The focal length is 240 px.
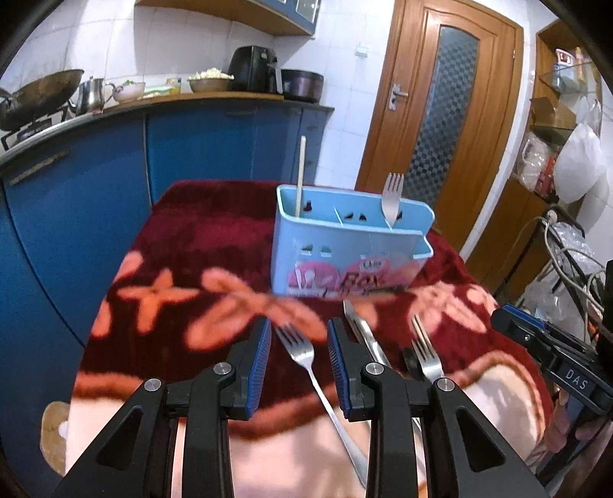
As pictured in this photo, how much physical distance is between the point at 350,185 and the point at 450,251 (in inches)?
49.59

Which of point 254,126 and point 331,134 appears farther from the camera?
point 331,134

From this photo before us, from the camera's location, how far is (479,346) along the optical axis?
0.230 m

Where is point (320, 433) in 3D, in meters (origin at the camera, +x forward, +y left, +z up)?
(0.150, -0.015, -0.134)

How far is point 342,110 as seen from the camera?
1.278 metres

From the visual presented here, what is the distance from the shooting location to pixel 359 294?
279 millimetres

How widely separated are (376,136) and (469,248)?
0.964 m

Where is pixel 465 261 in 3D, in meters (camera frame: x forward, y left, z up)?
(1.325, -1.109, 0.008)

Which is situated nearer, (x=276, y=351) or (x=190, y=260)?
(x=276, y=351)

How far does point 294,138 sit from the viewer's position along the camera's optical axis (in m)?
1.101

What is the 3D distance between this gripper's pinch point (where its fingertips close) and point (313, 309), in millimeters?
121

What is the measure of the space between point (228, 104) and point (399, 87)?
3.522ft

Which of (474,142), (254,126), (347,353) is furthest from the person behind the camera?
(474,142)

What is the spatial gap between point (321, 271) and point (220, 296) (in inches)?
4.32

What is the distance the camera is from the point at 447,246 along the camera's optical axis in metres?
0.406

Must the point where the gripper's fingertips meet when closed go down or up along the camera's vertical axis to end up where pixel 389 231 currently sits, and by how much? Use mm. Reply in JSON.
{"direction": "up", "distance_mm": 64}

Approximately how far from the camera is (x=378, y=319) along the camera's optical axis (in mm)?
251

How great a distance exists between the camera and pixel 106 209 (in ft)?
1.337

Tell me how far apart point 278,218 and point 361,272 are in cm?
10.6

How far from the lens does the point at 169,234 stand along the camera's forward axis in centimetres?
31.1

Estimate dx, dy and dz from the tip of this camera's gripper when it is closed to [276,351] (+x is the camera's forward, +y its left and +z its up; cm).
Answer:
(7.2, 2.2, -4.6)

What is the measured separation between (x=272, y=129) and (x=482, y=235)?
134.0cm

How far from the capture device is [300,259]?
228 millimetres

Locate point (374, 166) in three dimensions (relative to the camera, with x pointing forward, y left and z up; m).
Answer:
(1.394, -0.476, 0.620)

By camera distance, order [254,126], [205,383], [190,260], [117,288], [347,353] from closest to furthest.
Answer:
[205,383] → [347,353] → [117,288] → [190,260] → [254,126]

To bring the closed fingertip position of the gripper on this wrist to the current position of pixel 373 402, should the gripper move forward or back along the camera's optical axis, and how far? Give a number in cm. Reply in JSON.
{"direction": "back", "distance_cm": 6.7}

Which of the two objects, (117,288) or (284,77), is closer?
(117,288)
